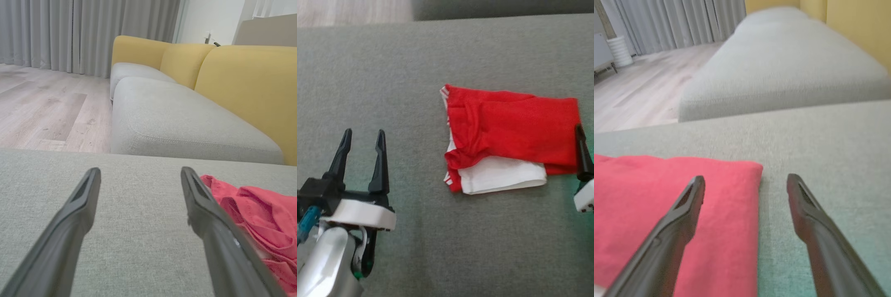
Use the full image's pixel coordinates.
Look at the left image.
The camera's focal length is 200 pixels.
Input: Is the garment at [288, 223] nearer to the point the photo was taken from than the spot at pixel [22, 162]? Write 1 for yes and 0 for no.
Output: 1
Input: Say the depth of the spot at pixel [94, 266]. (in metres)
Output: 0.161 m
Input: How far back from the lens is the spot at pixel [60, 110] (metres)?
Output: 1.603 m
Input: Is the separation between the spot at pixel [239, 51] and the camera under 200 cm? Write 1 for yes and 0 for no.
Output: 1
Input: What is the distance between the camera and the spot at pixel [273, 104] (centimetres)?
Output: 82.6 cm
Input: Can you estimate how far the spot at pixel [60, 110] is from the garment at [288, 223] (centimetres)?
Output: 169.4 cm
